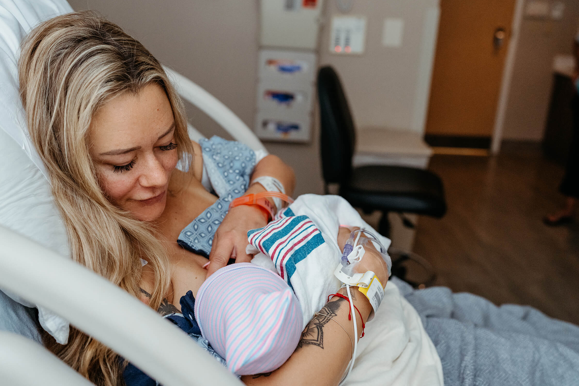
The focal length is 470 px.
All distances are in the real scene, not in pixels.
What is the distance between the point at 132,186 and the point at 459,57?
445cm

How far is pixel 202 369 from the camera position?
0.49m

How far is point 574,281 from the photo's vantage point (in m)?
2.53

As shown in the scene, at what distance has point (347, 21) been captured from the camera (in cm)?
264

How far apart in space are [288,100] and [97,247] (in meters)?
1.92

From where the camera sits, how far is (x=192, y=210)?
1.12 m

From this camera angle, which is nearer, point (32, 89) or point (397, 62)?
point (32, 89)

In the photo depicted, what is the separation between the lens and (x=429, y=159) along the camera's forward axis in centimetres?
462

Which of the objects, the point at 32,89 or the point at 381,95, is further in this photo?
the point at 381,95

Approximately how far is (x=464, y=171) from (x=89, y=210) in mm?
4021

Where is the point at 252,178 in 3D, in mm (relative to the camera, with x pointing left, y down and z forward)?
(99, -38, 1244)

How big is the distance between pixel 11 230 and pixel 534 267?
9.11 feet

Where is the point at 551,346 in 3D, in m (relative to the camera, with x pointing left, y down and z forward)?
(-0.61, 0.36, 1.09)

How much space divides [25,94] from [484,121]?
4.85 meters

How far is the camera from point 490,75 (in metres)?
4.70

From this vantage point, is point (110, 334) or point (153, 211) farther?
point (153, 211)

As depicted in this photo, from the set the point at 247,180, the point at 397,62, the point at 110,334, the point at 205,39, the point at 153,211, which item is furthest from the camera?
the point at 397,62

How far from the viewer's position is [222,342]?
28.0 inches

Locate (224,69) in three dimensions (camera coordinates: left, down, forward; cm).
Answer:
(34, -65, 245)

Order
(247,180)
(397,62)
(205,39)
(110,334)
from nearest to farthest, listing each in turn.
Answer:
(110,334) → (247,180) → (205,39) → (397,62)

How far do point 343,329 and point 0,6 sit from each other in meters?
0.85

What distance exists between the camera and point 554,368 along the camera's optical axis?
104cm

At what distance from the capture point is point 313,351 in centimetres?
72
